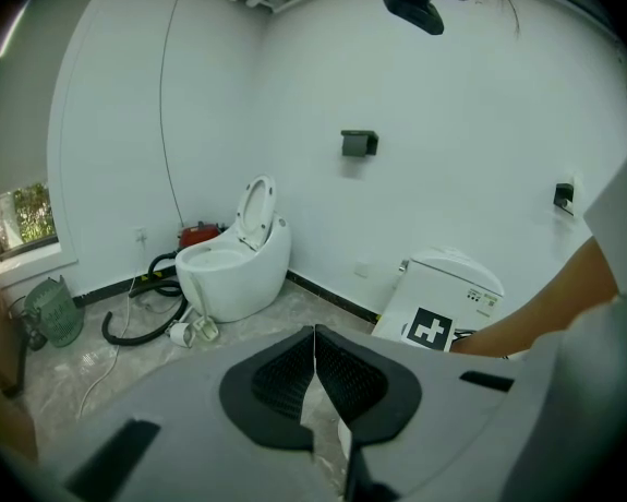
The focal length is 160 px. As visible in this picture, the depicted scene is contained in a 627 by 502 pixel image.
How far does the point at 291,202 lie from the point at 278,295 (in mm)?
695

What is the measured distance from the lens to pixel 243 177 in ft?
4.434

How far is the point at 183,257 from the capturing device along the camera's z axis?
723 millimetres

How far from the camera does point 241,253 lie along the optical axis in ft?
3.155

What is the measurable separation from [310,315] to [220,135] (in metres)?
1.543

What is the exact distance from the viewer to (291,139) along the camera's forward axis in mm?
1005

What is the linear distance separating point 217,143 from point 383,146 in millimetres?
1224

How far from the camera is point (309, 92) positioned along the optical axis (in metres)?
0.822

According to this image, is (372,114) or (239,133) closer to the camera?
(372,114)

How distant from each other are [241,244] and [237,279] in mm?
293

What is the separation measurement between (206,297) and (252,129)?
1381mm

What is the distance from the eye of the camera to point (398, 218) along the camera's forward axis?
2.611 ft

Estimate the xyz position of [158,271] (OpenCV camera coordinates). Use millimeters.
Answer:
(-1230, 173, 1009)

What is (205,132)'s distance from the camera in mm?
947

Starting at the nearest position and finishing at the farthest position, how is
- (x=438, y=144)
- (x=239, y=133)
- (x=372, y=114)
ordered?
1. (x=438, y=144)
2. (x=372, y=114)
3. (x=239, y=133)

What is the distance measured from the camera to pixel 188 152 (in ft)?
3.012

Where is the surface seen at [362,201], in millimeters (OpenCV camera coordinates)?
(276, -277, 877)

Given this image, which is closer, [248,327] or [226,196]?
[248,327]

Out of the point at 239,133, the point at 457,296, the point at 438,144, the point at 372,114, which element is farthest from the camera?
the point at 239,133

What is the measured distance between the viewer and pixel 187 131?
2.766 feet

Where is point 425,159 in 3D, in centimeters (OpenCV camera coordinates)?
(54.2, -43.1, 63.8)

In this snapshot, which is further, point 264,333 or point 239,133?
point 239,133

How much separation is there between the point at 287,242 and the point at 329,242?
290 mm
